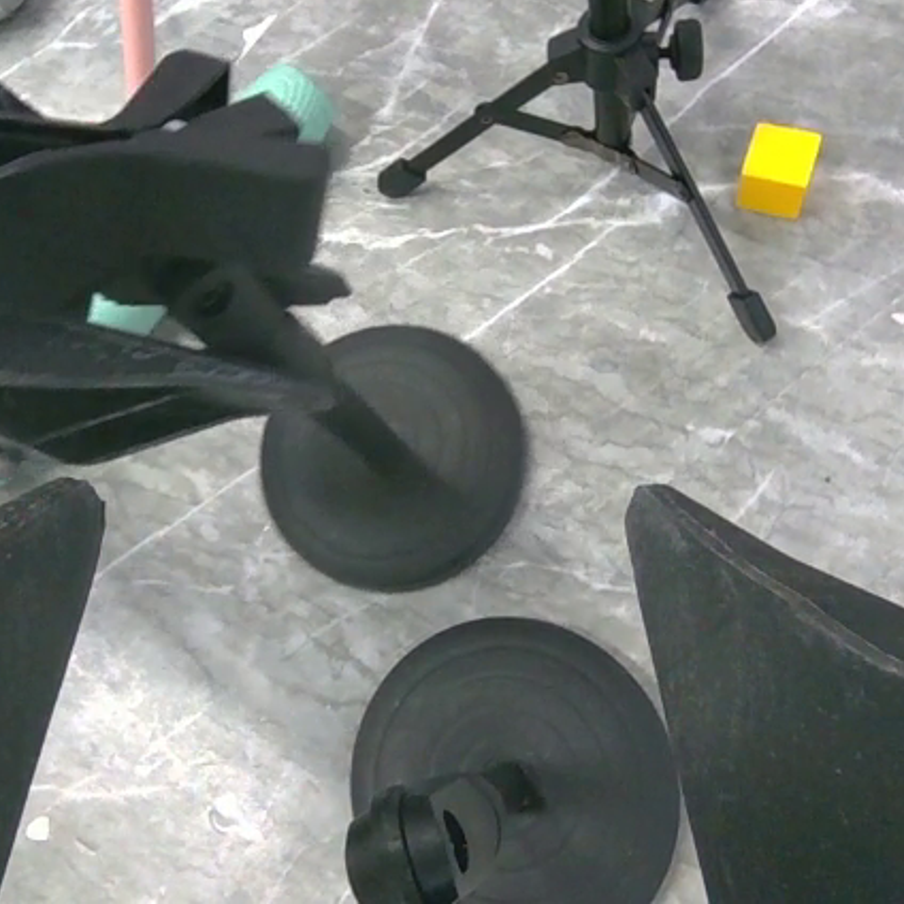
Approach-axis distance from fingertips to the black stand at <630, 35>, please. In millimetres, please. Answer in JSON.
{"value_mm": 223}

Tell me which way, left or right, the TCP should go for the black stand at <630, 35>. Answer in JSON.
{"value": "right"}

